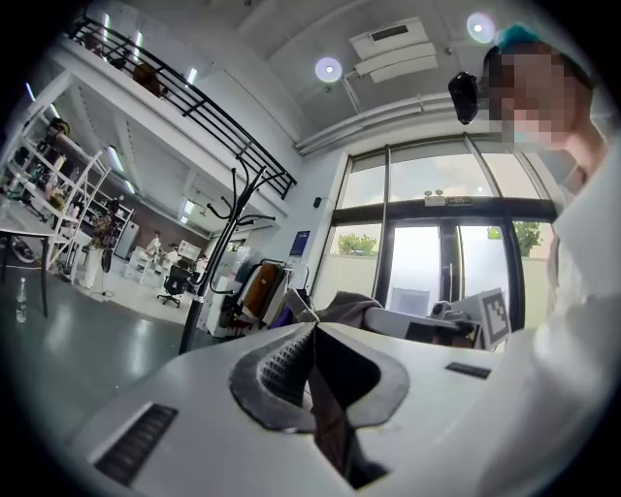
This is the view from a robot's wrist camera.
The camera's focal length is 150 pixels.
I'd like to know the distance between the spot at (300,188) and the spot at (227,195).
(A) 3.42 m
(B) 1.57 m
B

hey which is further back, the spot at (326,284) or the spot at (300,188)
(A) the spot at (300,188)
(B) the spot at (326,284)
A

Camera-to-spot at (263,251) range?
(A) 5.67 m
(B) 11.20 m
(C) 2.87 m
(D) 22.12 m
C

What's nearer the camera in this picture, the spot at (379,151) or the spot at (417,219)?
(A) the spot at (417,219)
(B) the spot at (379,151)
A

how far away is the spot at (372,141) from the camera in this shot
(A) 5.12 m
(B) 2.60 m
B

